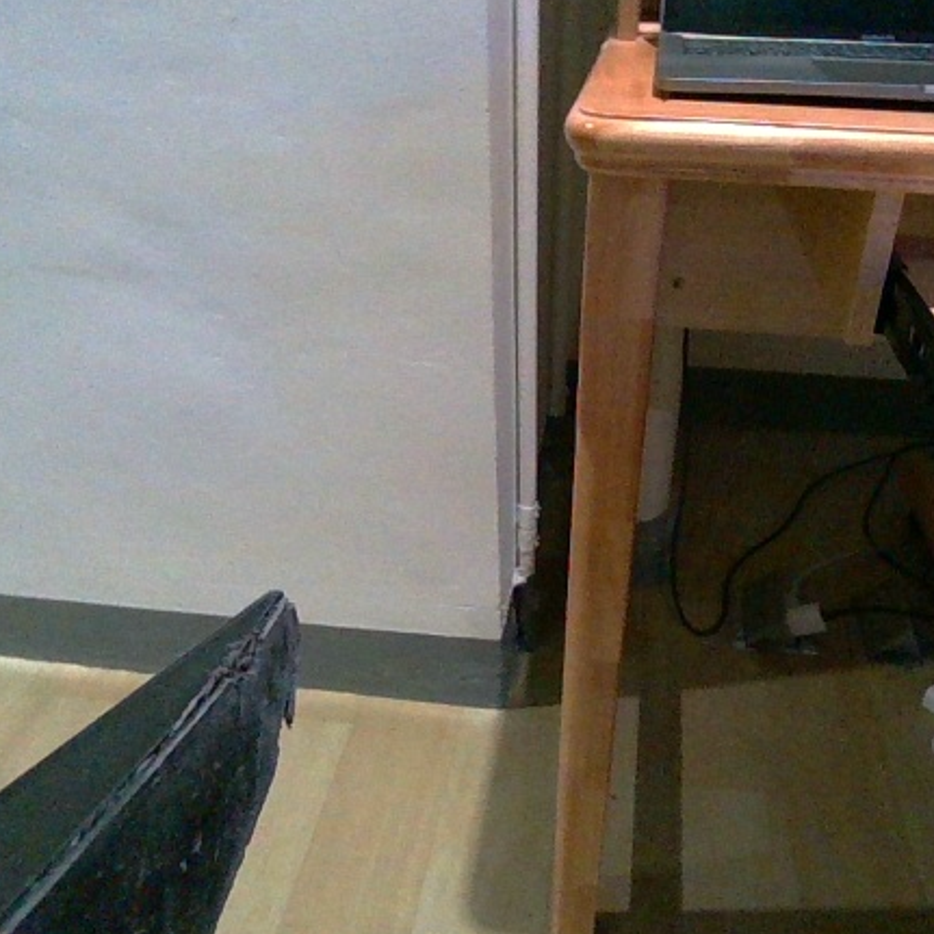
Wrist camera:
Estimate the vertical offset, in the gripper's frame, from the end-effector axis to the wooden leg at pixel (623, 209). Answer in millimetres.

down by 37 millimetres

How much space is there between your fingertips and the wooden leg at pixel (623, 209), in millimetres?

roughly 338 millimetres

